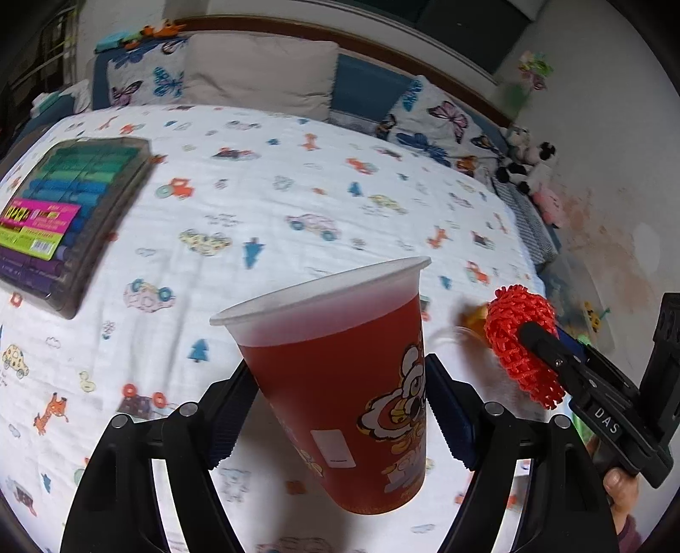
what depth is the spot at (548, 240) at
Give it in mm.
Answer:
~839 mm
Given the spot at (144, 375) and the spot at (449, 150), return the one farther from the camera.
Answer:
the spot at (449, 150)
Which would the camera see as farther away: the spot at (204, 286) or the spot at (202, 432)?
Answer:
the spot at (204, 286)
Judge whether the spot at (351, 242) lies more than 610 mm away from the camera.
Answer:
nope
Roughly how far is the spot at (523, 201) from the spot at (204, 286) in the actual scene in mm?
Answer:
~1324 mm
In the actual world, the spot at (449, 150) is how far from the spot at (351, 242) in mm?
Answer:
~989 mm
In the actual world, the spot at (548, 240) is how far from the spot at (144, 375) in mm?
Answer:
~1271 mm
